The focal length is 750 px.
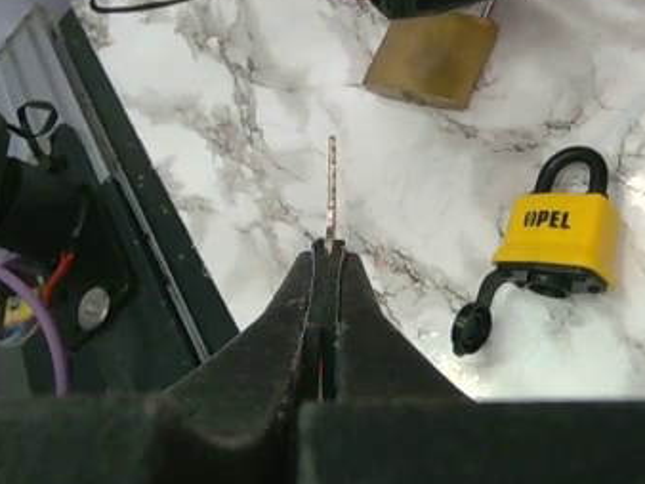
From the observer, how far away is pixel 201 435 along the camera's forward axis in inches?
1.63

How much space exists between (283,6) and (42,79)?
285 mm

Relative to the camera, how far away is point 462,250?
1.191 ft

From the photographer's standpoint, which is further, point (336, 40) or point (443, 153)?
point (336, 40)

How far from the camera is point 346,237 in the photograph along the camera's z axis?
1.343 feet

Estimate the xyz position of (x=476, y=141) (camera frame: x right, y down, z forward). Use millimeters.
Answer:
(79, -51, 377)

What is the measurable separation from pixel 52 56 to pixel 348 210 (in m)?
0.406

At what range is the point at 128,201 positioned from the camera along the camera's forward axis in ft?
1.780

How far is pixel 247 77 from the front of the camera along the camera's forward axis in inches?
19.90

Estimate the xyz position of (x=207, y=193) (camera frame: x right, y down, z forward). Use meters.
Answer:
(-0.075, -0.032, 0.492)

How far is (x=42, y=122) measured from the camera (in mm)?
637

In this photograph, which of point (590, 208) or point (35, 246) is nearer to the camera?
point (590, 208)

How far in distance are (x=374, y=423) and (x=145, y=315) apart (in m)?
0.472

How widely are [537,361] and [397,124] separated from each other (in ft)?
0.505

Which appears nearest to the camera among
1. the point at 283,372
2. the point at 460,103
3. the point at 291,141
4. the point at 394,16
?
the point at 283,372

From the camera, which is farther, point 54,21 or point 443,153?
point 54,21

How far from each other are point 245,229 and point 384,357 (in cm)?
37.1

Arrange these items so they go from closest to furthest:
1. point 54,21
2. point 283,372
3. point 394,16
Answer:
point 283,372 < point 394,16 < point 54,21

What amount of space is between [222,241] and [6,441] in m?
0.436

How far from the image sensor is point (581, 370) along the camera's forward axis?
0.312 meters

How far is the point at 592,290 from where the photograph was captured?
0.998 feet

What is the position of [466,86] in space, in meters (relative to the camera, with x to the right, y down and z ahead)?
(0.075, -0.081, 0.380)

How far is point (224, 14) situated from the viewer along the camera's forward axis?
544 millimetres
